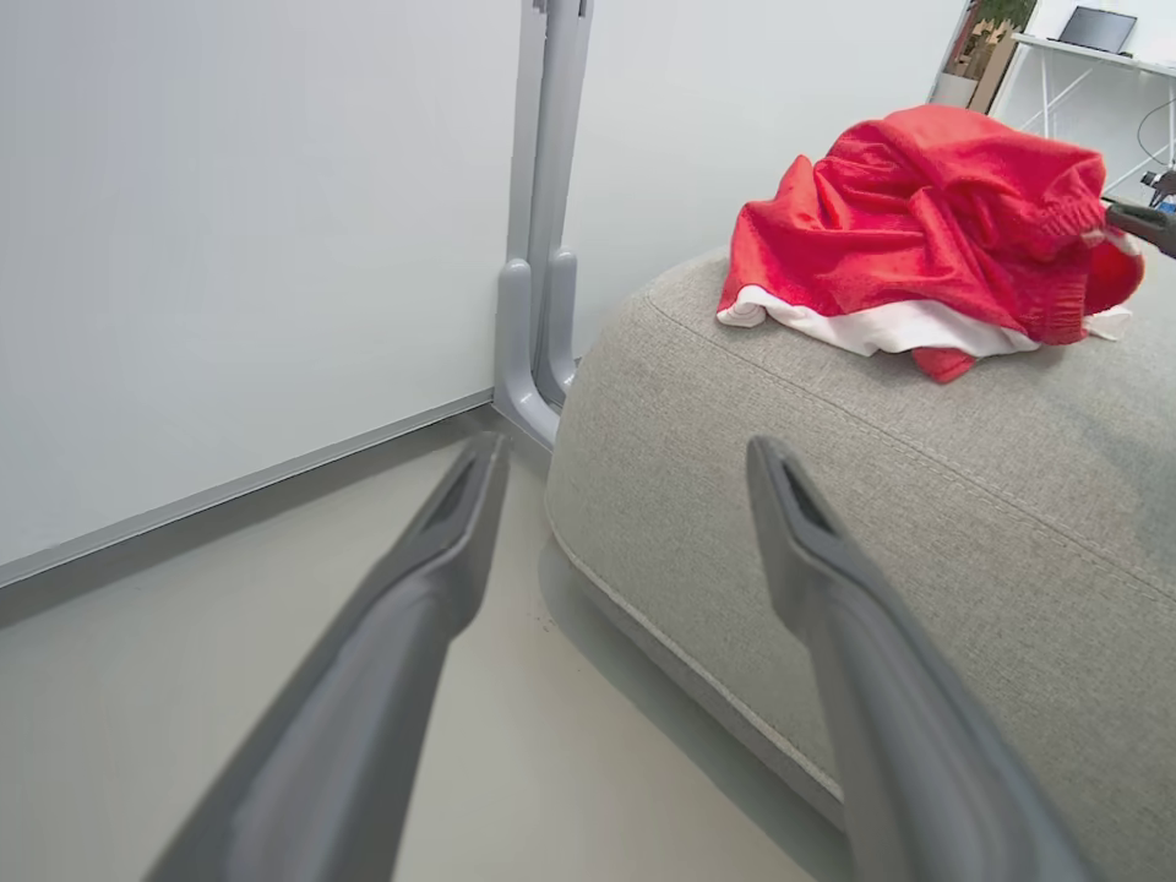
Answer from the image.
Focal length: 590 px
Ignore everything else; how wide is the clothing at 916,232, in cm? Maybe 21.1 centimetres.
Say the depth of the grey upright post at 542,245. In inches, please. Roughly 25.8 inches from the viewpoint.
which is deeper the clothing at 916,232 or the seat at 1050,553 The clothing, I'd say.
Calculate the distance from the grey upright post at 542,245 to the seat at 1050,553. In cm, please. My estimate is 55.7 centimetres.
